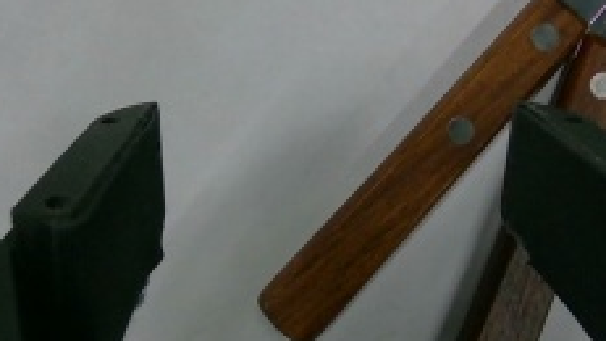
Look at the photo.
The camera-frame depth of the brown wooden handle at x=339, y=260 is 13.2cm.
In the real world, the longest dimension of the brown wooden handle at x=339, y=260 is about 9.9cm.
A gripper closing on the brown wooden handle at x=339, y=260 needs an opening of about 1.4cm.
